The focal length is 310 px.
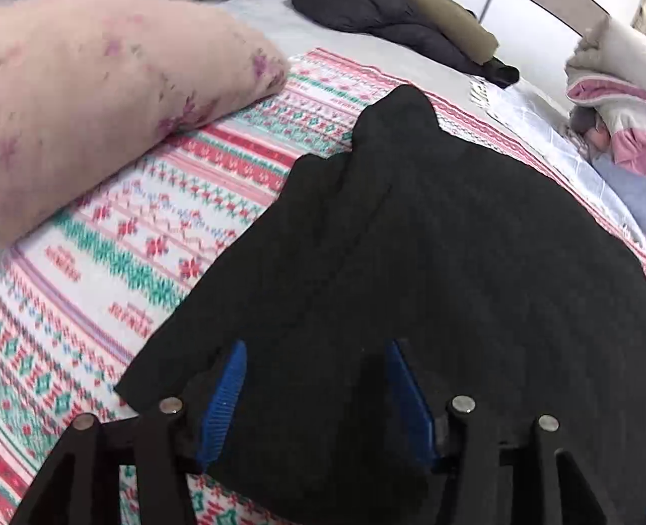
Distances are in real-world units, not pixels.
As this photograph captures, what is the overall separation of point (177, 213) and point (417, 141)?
198mm

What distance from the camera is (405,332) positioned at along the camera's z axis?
0.15 m

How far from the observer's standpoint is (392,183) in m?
0.20

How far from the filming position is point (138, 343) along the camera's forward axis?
0.461 feet

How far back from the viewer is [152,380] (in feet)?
0.40

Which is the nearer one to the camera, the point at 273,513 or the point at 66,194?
the point at 273,513

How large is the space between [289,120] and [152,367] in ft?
0.81

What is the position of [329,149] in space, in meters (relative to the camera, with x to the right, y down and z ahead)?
(0.006, -0.102, 0.265)

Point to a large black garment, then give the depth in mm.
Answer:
[454, 279], 169 mm

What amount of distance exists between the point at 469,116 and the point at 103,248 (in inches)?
19.96

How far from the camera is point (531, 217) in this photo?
21.4 centimetres

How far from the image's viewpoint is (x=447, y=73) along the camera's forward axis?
20.60 inches

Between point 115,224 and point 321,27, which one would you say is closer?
point 115,224

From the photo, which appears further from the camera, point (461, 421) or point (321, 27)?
point (321, 27)

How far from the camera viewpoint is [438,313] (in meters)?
0.16

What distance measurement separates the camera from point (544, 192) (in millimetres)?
232

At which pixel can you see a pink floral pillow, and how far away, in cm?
(76,118), 11.9 cm

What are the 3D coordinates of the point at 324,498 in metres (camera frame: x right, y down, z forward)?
(0.001, 0.105, 0.108)

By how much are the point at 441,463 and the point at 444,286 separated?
11.5 centimetres
